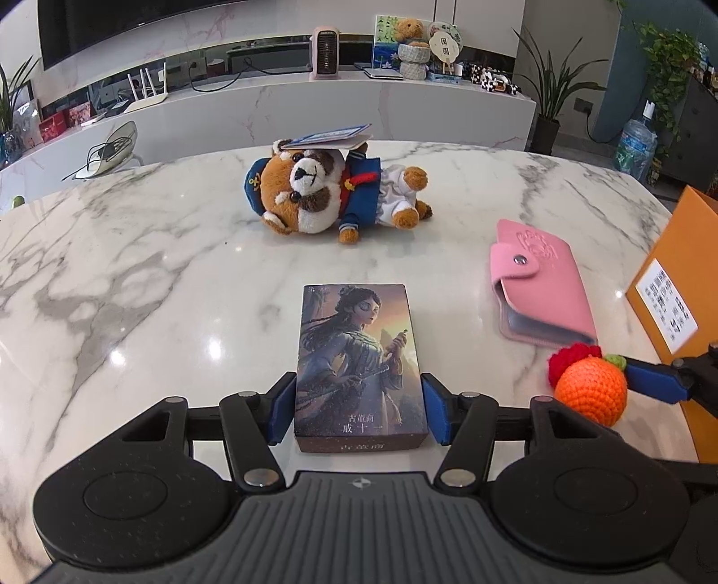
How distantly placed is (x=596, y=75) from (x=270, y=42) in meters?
1.864

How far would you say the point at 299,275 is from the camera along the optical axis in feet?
0.714

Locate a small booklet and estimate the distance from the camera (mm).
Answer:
(329,137), 206 mm

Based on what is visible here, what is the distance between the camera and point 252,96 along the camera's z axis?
3.503 feet

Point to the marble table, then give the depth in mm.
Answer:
[134,270], 216 mm

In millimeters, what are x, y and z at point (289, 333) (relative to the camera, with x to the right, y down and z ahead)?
(-41, 18, 187)

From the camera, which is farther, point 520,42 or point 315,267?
point 520,42

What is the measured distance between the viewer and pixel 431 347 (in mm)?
185

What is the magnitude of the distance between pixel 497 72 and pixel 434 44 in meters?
0.367

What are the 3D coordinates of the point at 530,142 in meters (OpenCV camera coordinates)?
(0.925, -0.862, 1.516)

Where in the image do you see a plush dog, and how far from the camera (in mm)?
[327, 193], 216 mm

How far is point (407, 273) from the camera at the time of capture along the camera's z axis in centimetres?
22.4

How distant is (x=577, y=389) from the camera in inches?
5.32

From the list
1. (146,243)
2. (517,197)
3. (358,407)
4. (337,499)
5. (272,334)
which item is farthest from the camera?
(517,197)

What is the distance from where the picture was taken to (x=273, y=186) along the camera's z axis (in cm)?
21.5

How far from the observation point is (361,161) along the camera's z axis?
225 millimetres

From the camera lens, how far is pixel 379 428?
0.120 meters

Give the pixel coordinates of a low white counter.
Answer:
[313,103]

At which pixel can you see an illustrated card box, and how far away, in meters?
(359, 360), 0.140 meters

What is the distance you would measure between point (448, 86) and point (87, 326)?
1.450 m

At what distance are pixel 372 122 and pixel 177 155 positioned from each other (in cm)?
83.0

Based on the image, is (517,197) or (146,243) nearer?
(146,243)
